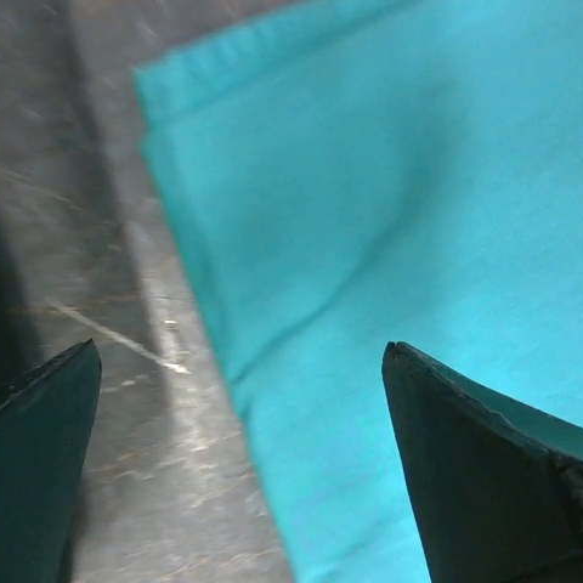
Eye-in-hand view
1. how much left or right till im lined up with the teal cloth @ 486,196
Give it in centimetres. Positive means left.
-8.9
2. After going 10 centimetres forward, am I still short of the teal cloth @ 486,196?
no
